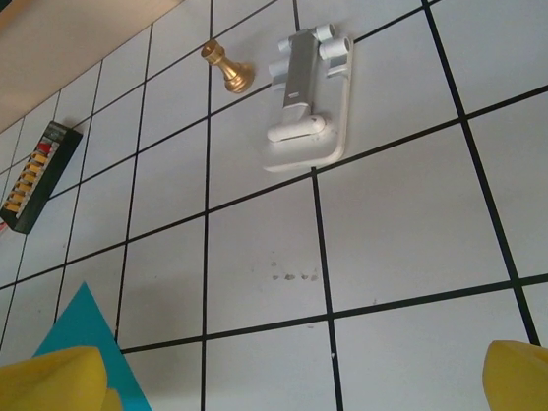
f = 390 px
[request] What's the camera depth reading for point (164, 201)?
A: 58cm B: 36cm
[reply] B: 36cm
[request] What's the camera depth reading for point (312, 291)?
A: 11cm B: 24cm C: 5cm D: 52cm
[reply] B: 24cm
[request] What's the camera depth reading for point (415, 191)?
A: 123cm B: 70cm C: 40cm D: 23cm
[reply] D: 23cm
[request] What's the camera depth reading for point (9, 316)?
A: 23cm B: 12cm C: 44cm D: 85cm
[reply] C: 44cm
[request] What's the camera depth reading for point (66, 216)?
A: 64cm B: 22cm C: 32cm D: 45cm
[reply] D: 45cm
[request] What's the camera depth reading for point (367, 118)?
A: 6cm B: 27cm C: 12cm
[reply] B: 27cm
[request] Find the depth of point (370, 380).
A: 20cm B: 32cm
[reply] A: 20cm
